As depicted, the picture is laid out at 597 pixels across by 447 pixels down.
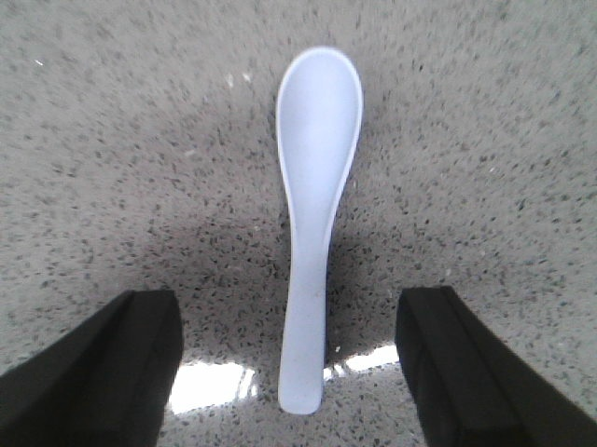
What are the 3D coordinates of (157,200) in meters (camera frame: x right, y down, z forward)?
(-0.061, -0.002, 0.215)

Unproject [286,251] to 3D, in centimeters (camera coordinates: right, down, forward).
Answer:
(-0.1, 2.2, 21.1)

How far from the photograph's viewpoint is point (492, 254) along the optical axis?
211mm

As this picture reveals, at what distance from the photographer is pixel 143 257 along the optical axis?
212 mm

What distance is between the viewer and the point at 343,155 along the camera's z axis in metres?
0.196

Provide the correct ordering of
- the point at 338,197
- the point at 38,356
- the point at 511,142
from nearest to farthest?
the point at 38,356 → the point at 338,197 → the point at 511,142

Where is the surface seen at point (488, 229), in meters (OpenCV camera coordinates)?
(0.092, 0.011, 0.212)

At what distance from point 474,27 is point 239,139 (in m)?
0.127

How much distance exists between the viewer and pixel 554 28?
0.737 feet

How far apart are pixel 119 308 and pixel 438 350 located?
0.213 ft

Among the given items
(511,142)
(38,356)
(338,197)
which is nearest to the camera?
(38,356)

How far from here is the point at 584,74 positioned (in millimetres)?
221

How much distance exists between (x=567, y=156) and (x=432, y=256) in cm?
7.9

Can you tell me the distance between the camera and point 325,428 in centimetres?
20.1

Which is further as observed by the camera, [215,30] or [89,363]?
[215,30]

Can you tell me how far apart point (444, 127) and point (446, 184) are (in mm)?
28

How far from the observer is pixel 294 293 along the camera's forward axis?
19.2 cm

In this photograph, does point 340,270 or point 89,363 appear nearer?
point 89,363

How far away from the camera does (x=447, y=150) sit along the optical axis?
21.7 centimetres

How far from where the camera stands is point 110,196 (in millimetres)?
216

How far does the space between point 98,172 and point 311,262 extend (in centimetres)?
10.9

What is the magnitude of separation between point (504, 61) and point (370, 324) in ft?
0.461

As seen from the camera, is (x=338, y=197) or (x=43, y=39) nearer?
(x=338, y=197)
